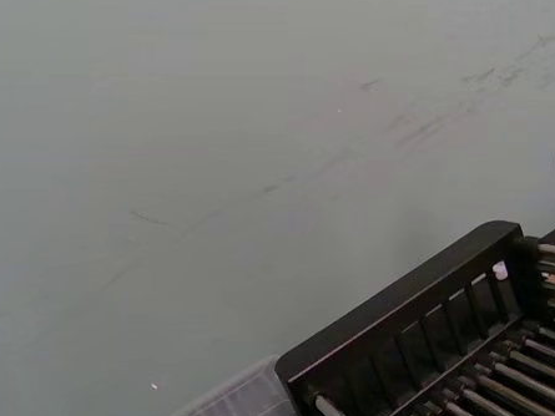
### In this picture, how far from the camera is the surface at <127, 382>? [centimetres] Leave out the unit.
48.8

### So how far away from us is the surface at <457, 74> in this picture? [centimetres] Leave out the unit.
52.0

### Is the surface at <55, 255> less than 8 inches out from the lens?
nope

